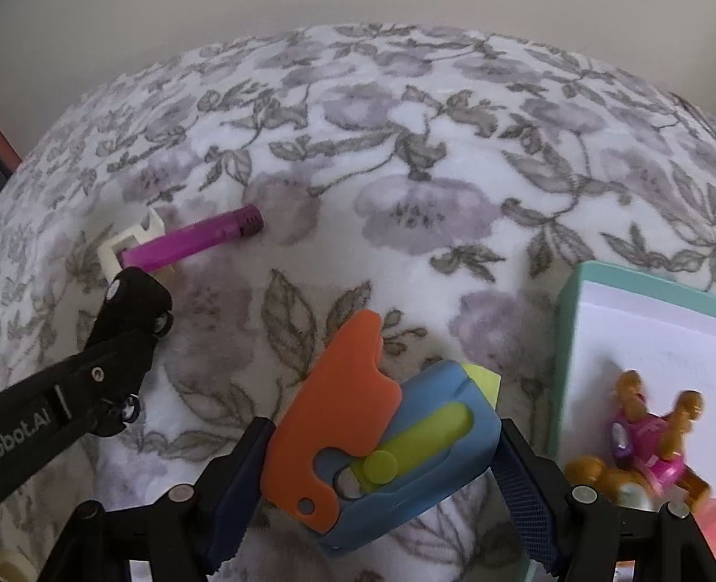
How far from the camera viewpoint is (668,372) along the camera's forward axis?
0.390 ft

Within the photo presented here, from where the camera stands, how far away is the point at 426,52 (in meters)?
0.28

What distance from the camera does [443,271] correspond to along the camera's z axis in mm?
164

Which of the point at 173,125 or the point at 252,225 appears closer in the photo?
the point at 252,225

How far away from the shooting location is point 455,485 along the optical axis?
0.304 ft

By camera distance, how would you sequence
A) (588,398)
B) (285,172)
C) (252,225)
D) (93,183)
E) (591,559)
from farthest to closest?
(93,183) > (285,172) > (252,225) > (588,398) > (591,559)

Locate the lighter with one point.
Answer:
[196, 239]

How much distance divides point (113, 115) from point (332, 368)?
0.49 m

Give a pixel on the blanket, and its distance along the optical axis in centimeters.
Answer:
(430, 163), 19.9 centimeters

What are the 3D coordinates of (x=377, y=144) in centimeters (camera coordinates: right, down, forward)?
(1.1, -9.4, 21.3)

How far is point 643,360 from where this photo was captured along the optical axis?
0.409 feet

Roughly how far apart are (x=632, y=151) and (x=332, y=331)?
0.25 m

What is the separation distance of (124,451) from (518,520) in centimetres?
18.5

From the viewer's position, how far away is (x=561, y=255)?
160 millimetres

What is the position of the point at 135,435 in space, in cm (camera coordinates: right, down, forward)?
(-11.9, 7.2, 14.8)

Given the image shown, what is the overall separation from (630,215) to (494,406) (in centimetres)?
15.8

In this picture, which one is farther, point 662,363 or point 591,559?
point 662,363

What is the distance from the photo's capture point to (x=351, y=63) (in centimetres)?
28.2

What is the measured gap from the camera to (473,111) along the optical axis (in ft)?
0.73

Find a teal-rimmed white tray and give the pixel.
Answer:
(574, 354)
